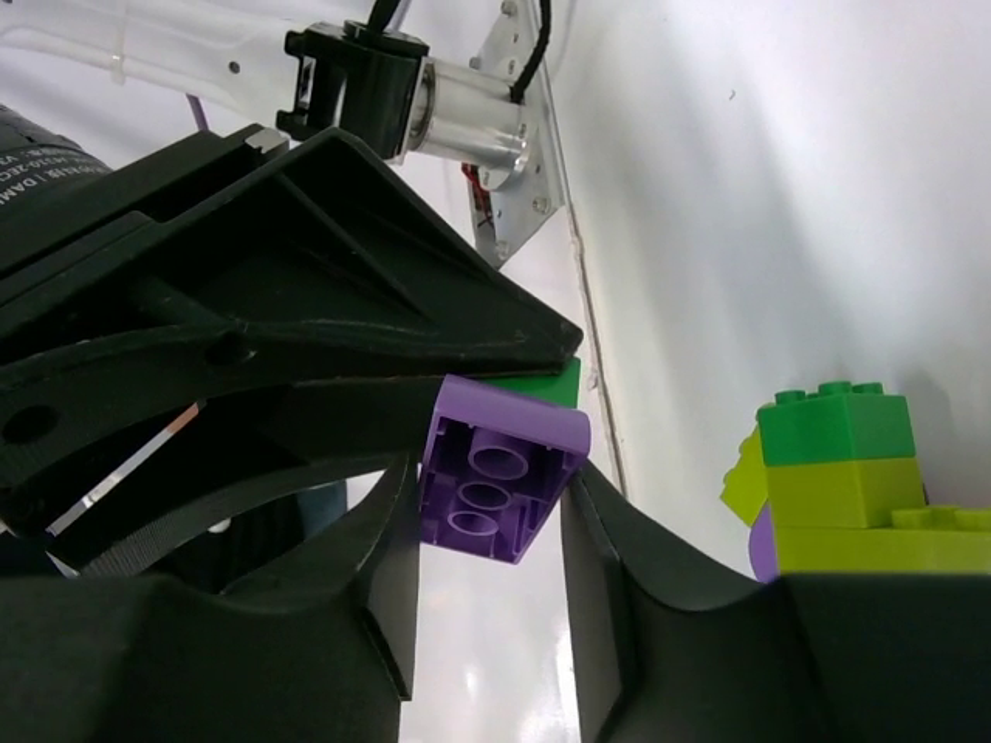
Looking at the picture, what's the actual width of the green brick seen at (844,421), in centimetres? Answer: About 2.3 cm.
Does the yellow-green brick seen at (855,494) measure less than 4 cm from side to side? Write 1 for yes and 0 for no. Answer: 1
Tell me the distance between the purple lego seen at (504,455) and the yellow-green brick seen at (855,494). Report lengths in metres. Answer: About 0.105 m.
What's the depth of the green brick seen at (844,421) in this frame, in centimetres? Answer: About 17.4 cm.
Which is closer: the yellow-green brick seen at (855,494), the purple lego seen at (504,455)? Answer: The purple lego.
